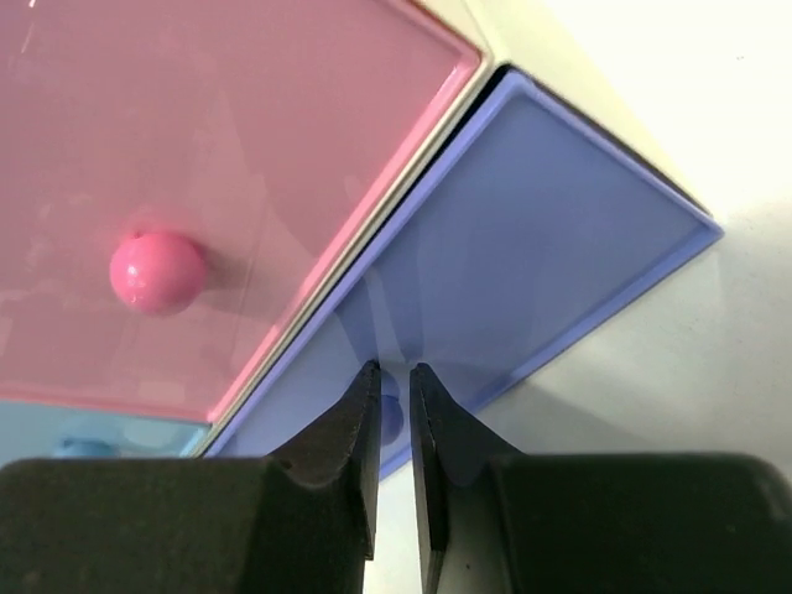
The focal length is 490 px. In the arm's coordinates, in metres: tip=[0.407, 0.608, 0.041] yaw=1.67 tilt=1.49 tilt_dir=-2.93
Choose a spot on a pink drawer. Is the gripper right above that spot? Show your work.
Pink drawer: pixel (249, 149)
Going straight down, the gripper lands at: (395, 373)
Gap right in the picture ≈ 0.046 m (as if seen from straight overhead; perspective puts the point's pixel left of the landing spot)
Gap up in the picture ≈ 0.011 m
Picture right, in the arm's axes = (cos(yaw), sin(yaw)) = (cos(1.67), sin(1.67)) = (-0.099, 0.995)
Picture up, in the arm's axes = (-sin(yaw), cos(yaw)) = (-0.995, -0.099)
Move = gap right * picture right + gap up * picture up = 0.046 * (-0.099, 0.995) + 0.011 * (-0.995, -0.099) = (-0.015, 0.045) m
New position = tip + move = (0.407, 0.608) + (-0.015, 0.045) = (0.392, 0.653) m
Distance to move = sqrt((-0.015)^2 + 0.045^2) = 0.047 m
Lined up (within 0.02 m)? 0.047 >= 0.02, so no
